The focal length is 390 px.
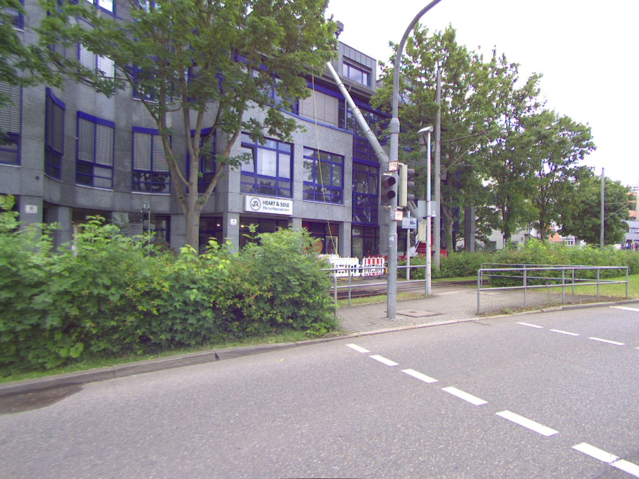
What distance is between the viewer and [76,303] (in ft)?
15.6

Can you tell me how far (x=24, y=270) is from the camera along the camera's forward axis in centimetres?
441

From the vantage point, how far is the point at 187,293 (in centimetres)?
531

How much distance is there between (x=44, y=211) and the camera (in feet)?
51.9

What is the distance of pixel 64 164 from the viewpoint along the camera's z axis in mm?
16136

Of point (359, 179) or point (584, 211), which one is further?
point (584, 211)

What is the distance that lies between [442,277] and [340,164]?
8483 millimetres

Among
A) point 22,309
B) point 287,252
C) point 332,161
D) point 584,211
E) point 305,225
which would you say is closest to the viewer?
point 22,309

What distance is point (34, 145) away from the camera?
43.3 feet

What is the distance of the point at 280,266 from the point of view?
6.46 metres

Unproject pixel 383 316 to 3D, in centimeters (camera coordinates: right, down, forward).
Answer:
(134, 156, 824)

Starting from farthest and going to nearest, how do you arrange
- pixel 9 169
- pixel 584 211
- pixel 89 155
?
1. pixel 584 211
2. pixel 89 155
3. pixel 9 169

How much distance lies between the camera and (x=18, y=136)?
42.8 ft

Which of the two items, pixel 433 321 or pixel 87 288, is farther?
pixel 433 321

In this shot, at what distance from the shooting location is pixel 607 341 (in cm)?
654

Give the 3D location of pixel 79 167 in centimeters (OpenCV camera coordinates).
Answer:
(-1028, -294, 1696)

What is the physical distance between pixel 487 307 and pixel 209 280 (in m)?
7.25

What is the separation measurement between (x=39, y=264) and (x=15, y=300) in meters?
0.46

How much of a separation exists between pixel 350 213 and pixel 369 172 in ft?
10.5

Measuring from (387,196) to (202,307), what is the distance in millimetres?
4293

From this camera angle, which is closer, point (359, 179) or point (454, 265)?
point (454, 265)

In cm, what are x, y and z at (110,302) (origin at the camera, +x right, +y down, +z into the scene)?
(-257, 75, 488)

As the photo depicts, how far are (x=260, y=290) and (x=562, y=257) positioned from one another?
1508 centimetres
